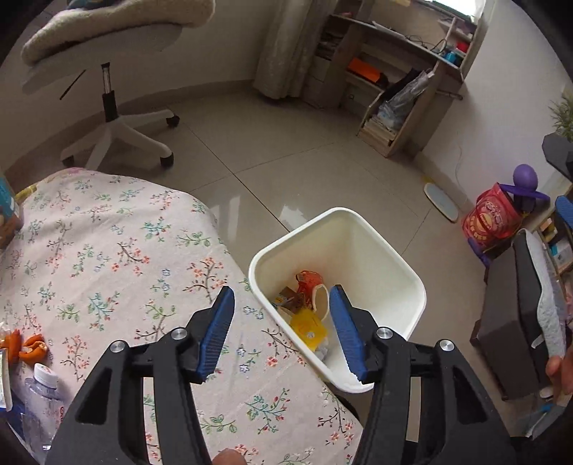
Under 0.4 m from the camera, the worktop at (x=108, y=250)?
Yes
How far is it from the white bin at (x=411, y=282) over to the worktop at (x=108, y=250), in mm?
Best guess: 454 mm.
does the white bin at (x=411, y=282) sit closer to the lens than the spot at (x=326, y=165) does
Yes
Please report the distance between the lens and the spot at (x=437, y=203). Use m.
That's 0.994 m.
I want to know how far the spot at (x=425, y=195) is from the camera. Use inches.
Close to 40.3 in.
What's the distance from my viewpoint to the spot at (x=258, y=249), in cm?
Approximately 59.6 cm.
